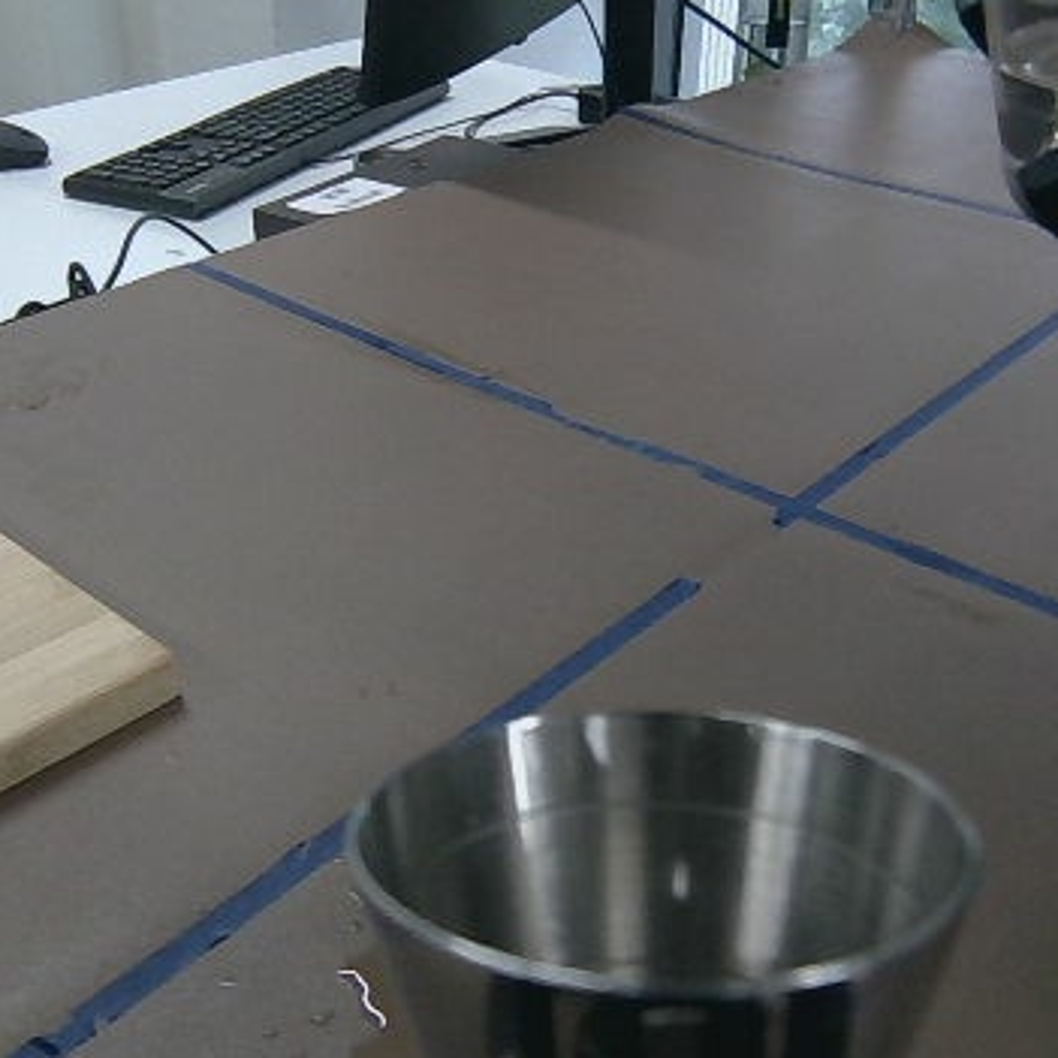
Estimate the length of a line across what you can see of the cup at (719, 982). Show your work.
Actual size: about 3.8 cm
Endpoints: (393, 982), (932, 982)
Size in the image = 932 - 393 = 539 px
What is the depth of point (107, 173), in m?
1.193
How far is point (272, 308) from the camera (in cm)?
73.5
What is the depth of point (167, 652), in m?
0.451
